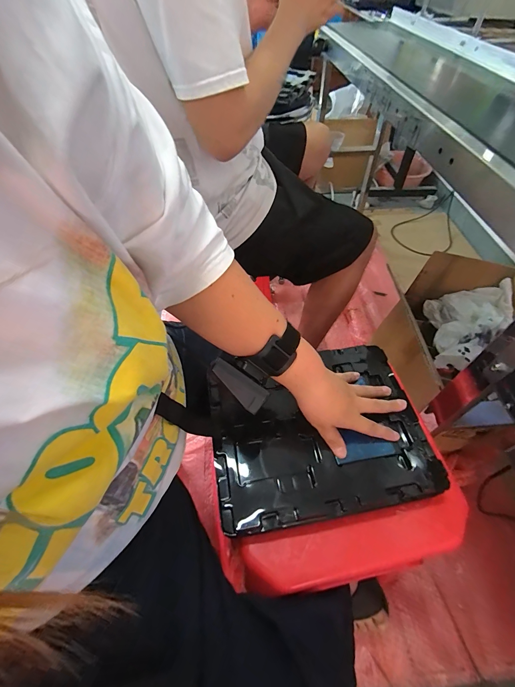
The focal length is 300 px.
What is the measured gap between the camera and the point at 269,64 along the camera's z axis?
47.2 cm

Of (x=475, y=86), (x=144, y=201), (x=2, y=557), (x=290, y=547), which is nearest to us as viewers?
(x=2, y=557)

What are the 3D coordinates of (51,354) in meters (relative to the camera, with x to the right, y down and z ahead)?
(-0.104, 0.005, 0.153)

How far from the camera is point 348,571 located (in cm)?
34.8

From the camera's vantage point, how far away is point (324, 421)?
0.354 m

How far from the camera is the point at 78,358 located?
162 millimetres

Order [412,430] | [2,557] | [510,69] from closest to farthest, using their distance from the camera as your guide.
[2,557] < [412,430] < [510,69]

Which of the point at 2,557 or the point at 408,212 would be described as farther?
the point at 408,212

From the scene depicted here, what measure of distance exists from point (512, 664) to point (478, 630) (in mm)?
71

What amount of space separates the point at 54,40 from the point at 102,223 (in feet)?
0.223

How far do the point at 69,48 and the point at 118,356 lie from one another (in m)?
0.132

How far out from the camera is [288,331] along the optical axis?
12.62 inches

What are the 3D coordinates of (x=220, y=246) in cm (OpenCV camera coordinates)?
(-3.3, -8.6, 27.1)

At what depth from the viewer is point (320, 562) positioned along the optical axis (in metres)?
0.350

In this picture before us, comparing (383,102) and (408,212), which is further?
(408,212)

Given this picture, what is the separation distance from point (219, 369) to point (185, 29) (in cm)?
38.3

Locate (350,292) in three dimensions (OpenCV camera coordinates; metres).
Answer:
(0.255, -0.139, 0.833)

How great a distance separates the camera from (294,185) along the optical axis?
64.2 centimetres

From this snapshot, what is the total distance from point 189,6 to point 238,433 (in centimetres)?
49.3

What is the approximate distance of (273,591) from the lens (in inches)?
13.90

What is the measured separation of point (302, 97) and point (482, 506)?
1.170 metres

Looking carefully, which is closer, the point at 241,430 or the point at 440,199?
the point at 241,430

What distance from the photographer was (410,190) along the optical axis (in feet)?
5.295
